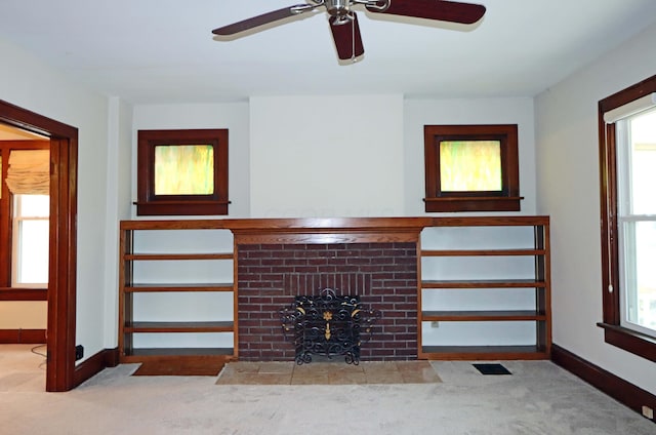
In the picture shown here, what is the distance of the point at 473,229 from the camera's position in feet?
15.2

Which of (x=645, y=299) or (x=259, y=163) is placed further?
(x=259, y=163)

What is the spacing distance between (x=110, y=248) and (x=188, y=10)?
8.44 ft

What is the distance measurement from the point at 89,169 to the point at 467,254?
3436 millimetres

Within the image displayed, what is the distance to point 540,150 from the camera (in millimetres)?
4480

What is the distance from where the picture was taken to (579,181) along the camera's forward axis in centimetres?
377

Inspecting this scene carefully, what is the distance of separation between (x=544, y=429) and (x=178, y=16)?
334cm

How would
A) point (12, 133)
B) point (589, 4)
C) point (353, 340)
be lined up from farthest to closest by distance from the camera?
point (12, 133), point (353, 340), point (589, 4)

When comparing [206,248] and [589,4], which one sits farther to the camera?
[206,248]

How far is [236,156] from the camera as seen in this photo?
470 centimetres

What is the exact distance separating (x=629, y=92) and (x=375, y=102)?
6.71ft

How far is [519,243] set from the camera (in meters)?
4.61

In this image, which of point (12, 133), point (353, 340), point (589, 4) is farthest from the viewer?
point (12, 133)

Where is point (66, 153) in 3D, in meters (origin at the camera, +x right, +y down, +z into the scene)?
(-2.09, -0.51, 3.71)

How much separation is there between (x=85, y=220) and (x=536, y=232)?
4122mm

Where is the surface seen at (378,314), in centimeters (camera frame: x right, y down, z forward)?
(47, 90, 434)

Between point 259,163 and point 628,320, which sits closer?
point 628,320

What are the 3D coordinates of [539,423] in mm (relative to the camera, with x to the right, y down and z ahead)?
(1358, 1319, 2984)

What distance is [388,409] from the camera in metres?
3.23

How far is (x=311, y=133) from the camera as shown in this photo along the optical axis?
14.4 ft

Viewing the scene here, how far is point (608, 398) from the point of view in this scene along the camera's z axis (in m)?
3.35

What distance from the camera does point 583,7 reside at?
8.68 ft

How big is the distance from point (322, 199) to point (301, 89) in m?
1.02
